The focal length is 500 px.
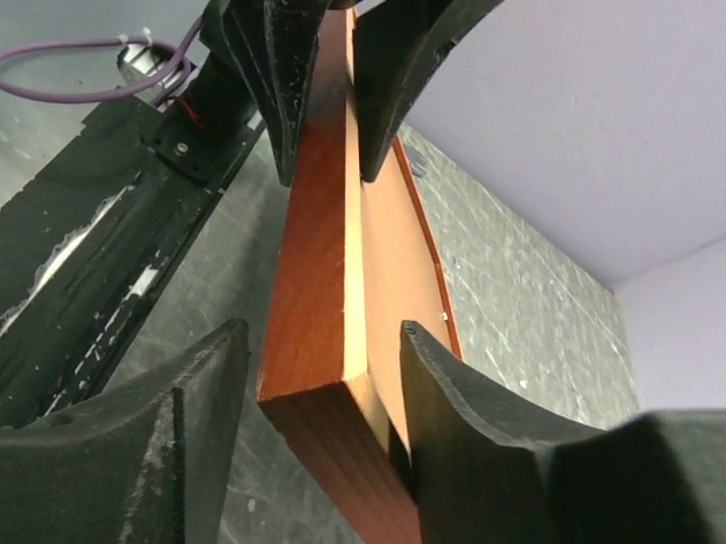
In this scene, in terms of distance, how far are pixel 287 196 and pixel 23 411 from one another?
0.320 m

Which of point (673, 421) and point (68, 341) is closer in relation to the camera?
point (673, 421)

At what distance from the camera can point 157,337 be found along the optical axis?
1.245ft

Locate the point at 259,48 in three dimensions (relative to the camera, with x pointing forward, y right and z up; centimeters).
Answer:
(20.1, -4.3, 9.1)

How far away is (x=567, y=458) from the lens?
0.033m

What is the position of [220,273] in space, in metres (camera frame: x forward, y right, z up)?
(0.441, -0.128, -0.001)

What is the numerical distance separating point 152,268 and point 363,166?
237 mm

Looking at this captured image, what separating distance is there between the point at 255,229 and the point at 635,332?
0.721m

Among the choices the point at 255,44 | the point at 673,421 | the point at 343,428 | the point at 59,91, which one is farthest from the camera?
the point at 59,91

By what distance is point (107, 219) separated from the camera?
39.5cm

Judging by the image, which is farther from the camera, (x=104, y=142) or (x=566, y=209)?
(x=566, y=209)

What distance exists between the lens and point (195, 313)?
0.408 metres

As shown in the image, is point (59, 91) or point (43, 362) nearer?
point (43, 362)

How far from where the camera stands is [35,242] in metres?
0.349

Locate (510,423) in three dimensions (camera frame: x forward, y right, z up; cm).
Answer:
(7.5, 2.2, -2.3)

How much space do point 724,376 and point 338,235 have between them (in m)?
0.816

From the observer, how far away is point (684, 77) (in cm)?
68.7

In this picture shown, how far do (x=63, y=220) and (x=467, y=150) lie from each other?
2.057ft

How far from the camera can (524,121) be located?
2.533 ft

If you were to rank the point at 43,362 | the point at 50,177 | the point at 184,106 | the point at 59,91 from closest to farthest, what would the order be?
the point at 43,362, the point at 50,177, the point at 59,91, the point at 184,106

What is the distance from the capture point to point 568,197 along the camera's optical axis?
2.812 feet

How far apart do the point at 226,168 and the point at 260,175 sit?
41mm

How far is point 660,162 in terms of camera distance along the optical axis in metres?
0.783
